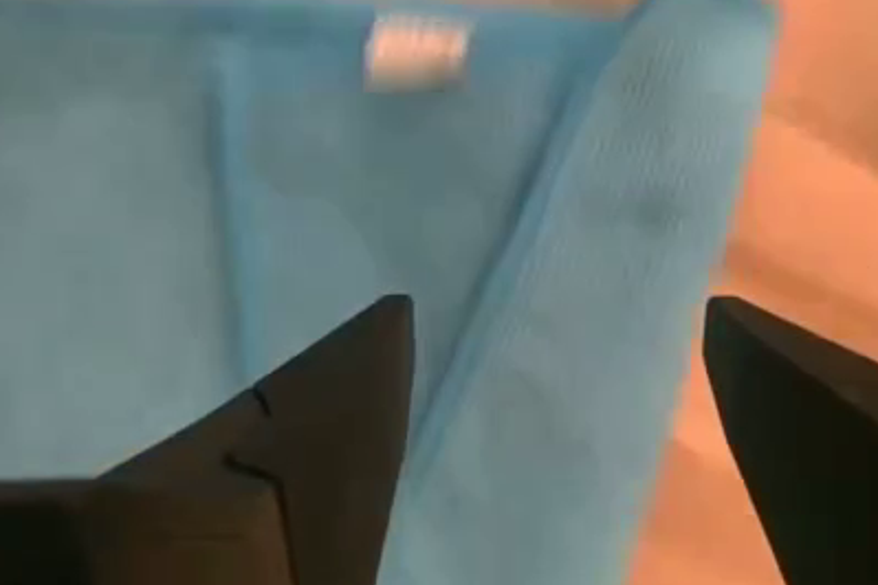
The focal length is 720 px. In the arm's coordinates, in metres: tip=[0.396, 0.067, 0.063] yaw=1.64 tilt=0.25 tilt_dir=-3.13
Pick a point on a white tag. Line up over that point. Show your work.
White tag: at (414, 51)
Spot straight below the gripper: (552, 251)
Error right in the image ≈ -0.036 m
Error up in the image ≈ 0.051 m
Image right, in the arm's axes = (cos(yaw), sin(yaw)) = (cos(1.64), sin(1.64)) = (-0.069, 0.998)
Image up, in the arm's axes = (-sin(yaw), cos(yaw)) = (-0.998, -0.069)
Move = error right · image right + error up · image up = -0.036 · (-0.069, 0.998) + 0.051 · (-0.998, -0.069) = (-0.048, -0.039) m
Target = tip + move = (0.396, 0.067) + (-0.048, -0.039) = (0.348, 0.028) m
Distance to move = √((-0.048)² + (-0.039)²) = 0.062 m
Lined up already (within 0.02 m)? 0.062 ≥ 0.02, so no
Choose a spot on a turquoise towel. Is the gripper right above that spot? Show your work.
Turquoise towel: at (194, 181)
Spot straight below the gripper: (552, 251)
Error right in the image ≈ -0.091 m
Error up in the image ≈ 0.017 m
Image right, in the arm's axes = (cos(yaw), sin(yaw)) = (cos(1.64), sin(1.64)) = (-0.069, 0.998)
Image up, in the arm's axes = (-sin(yaw), cos(yaw)) = (-0.998, -0.069)
Move = error right · image right + error up · image up = -0.091 · (-0.069, 0.998) + 0.017 · (-0.998, -0.069) = (-0.011, -0.092) m
Target = tip + move = (0.396, 0.067) + (-0.011, -0.092) = (0.385, -0.025) m
Distance to move = √((-0.011)² + (-0.092)²) = 0.093 m
Lined up (within 0.02 m)? 0.093 ≥ 0.02, so no
